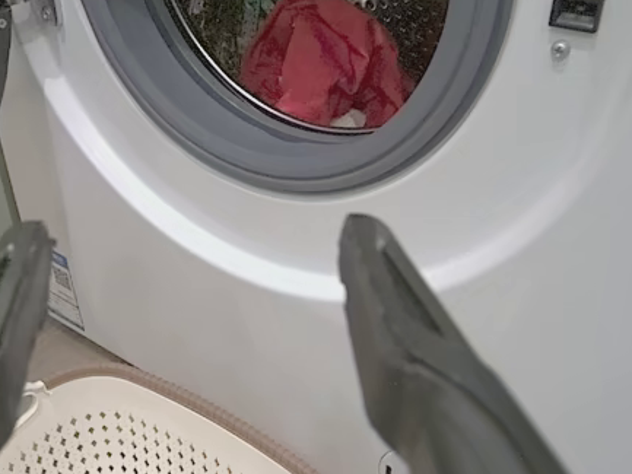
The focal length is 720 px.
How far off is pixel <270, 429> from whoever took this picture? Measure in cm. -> about 67.5 centimeters
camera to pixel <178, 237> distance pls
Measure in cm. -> about 59.4 centimeters
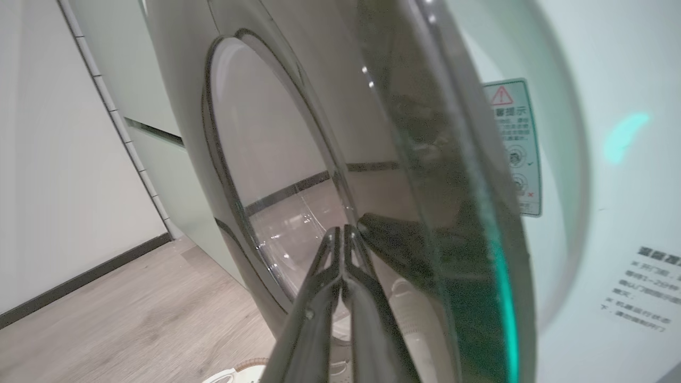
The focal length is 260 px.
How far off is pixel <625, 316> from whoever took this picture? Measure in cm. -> about 12.8 centimeters
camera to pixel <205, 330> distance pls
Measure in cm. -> about 71.8 centimeters
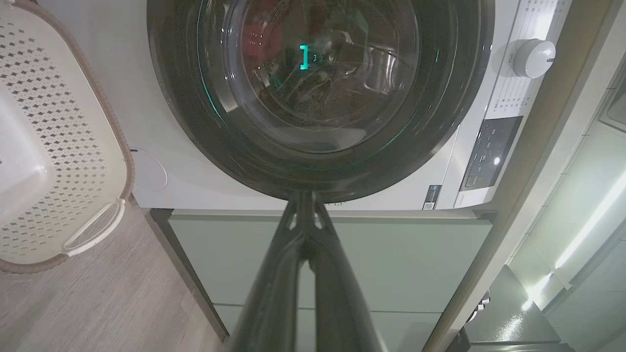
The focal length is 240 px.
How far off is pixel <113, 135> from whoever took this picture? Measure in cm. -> about 38.6 centimeters
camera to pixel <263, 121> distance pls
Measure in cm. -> about 44.3 centimeters
